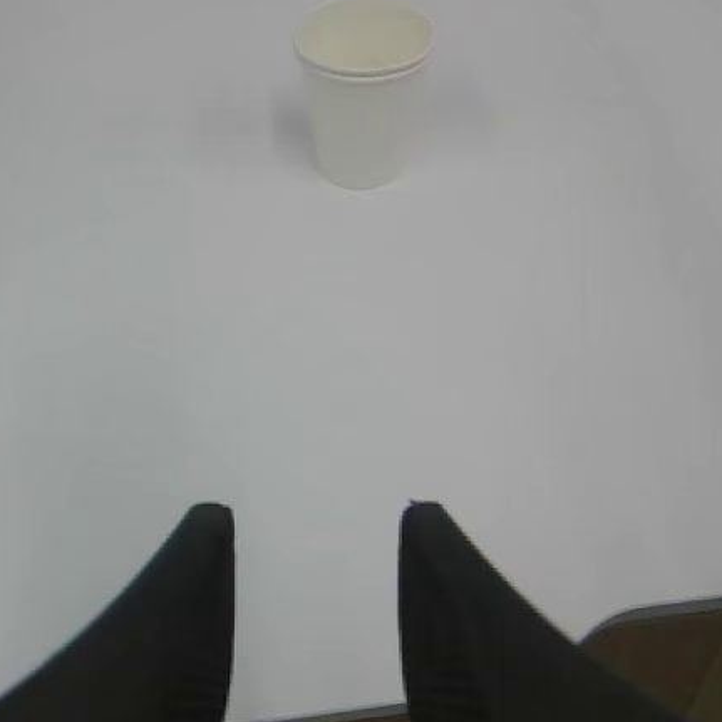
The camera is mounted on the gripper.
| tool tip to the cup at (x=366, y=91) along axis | 34.9cm. |
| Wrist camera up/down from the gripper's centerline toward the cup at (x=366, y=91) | Up. |
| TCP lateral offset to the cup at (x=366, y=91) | Right by 2.8cm. |
